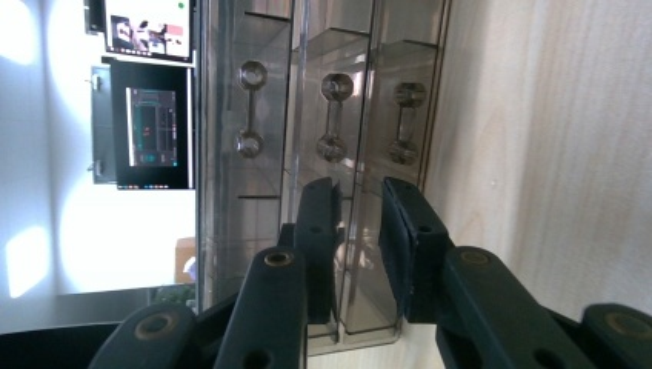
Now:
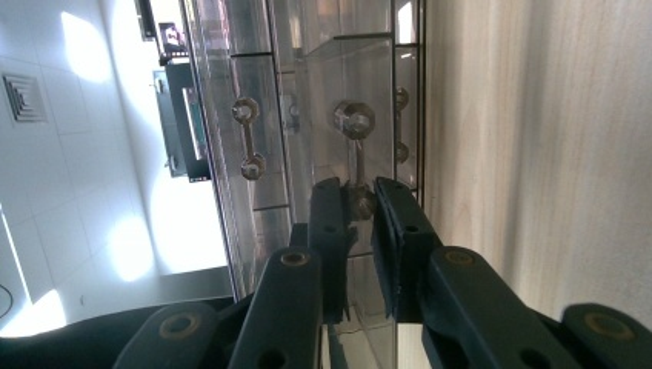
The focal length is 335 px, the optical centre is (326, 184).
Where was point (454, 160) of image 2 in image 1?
[468, 166]
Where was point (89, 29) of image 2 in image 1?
[23, 11]
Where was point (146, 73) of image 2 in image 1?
[84, 67]
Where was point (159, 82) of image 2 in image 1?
[97, 79]
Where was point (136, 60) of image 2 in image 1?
[74, 51]
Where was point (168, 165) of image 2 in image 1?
[92, 169]
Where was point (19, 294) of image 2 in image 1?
out of view
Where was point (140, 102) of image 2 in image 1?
[70, 96]
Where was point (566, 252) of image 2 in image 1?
[616, 258]
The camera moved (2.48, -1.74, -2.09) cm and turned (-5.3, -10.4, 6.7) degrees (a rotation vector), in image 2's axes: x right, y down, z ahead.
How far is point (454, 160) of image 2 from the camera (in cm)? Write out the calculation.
In image 1: (468, 166)
Lens distortion: small
Without the rotation = (468, 166) rotated by (5.3, 10.4, -6.7) degrees = (543, 109)
Shift in x = 543 - 454 = 89 px
Pixels from centre = 543 - 326 = 217 px
Depth = (focal length × move right - pixels from centre × move ahead) / shift = (335 × 2.48 - 217 × (-2.09)) / 89 = (830.8 - (-453.53)) / 89 = 1284.33 / 89 = 14.4 cm
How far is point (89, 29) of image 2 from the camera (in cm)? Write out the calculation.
In image 1: (23, 11)
Lens distortion: small
Without the rotation = (23, 11) rotated by (5.3, 10.4, -6.7) degrees = (92, 28)
Shift in x = 92 - 89 = 3 px, too small to triangulate
Estimated depth ≈ 288.6 cm
